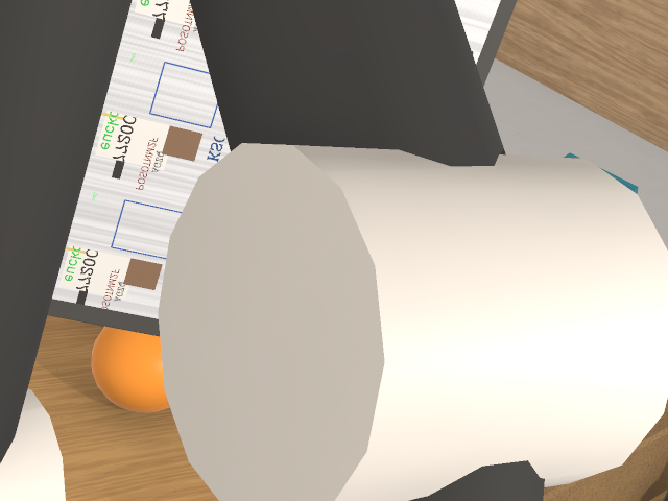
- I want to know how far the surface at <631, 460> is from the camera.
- The camera is 39.0 in from the surface at <631, 460>.
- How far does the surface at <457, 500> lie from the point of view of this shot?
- Roughly 13.8 in from the viewpoint.
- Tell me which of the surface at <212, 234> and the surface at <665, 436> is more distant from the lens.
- The surface at <665, 436> is farther.
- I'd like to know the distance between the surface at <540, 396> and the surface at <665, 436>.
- The distance is about 27.9 in.
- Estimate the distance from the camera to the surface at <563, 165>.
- Estimated at 15.4 in.
